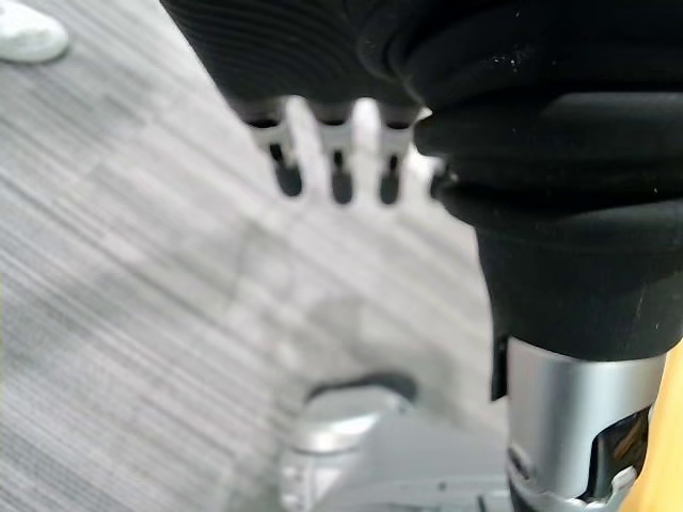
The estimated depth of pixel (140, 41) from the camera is 23.6 inches.
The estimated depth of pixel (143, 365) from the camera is 18.3 inches.
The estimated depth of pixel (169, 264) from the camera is 20.0 inches.
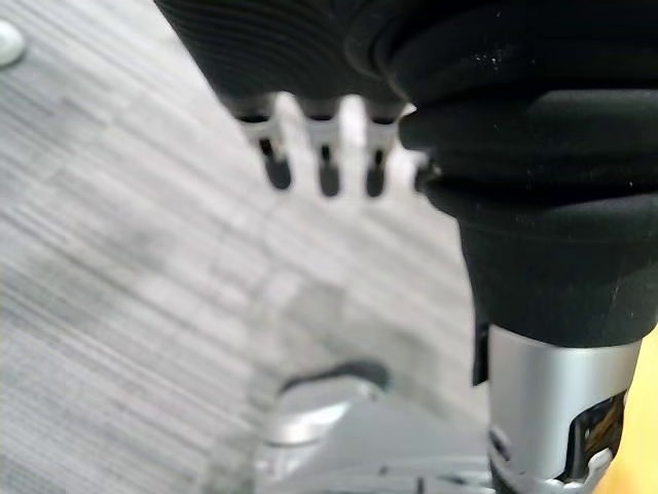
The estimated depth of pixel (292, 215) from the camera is 22.6 inches.
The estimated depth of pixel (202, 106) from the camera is 23.2 inches.
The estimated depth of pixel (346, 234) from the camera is 23.3 inches.
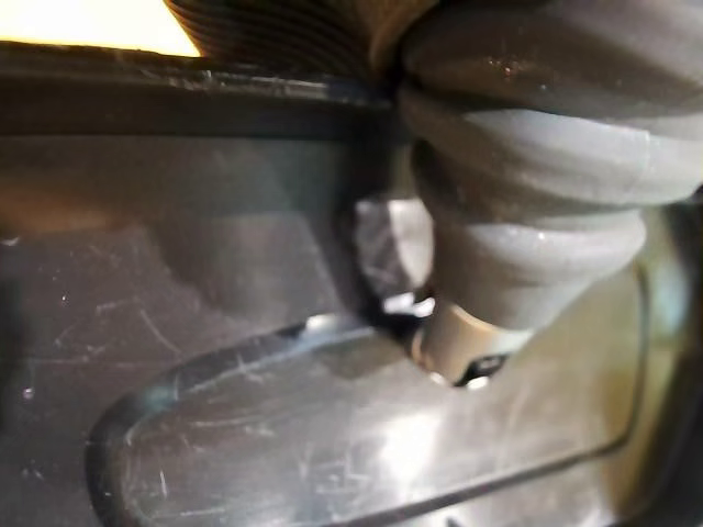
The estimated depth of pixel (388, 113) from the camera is 3.1 inches.
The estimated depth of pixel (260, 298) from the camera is 3.4 inches.
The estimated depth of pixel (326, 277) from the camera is 3.7 inches.
